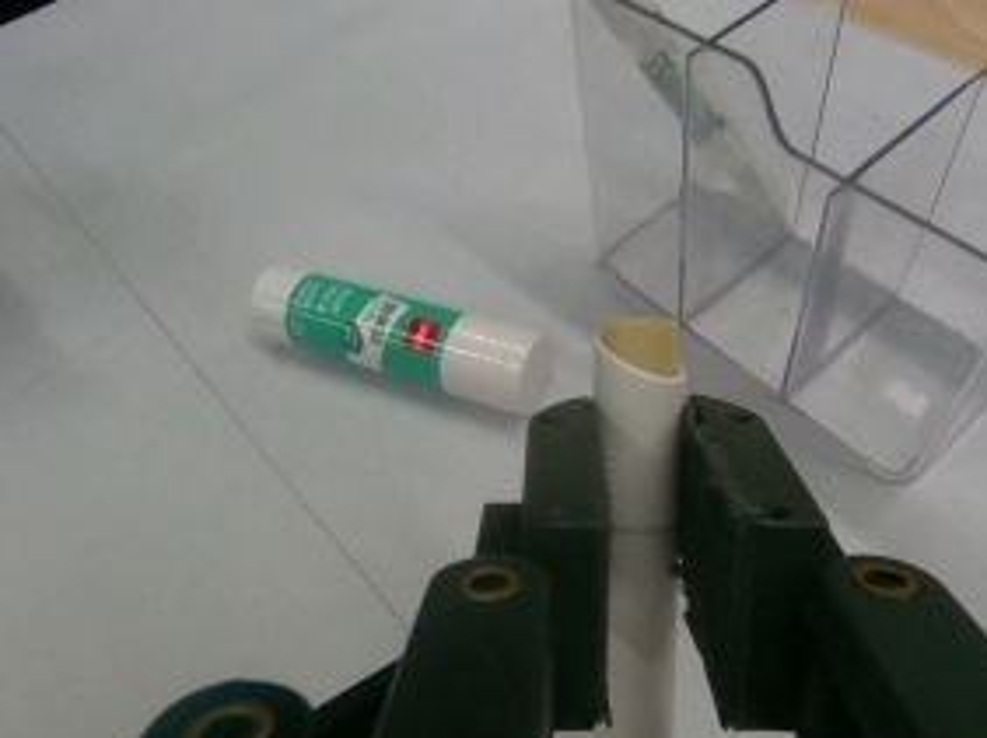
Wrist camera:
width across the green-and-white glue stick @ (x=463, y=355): 0.02m
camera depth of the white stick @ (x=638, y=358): 0.10m
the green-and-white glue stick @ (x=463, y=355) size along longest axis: 0.10m
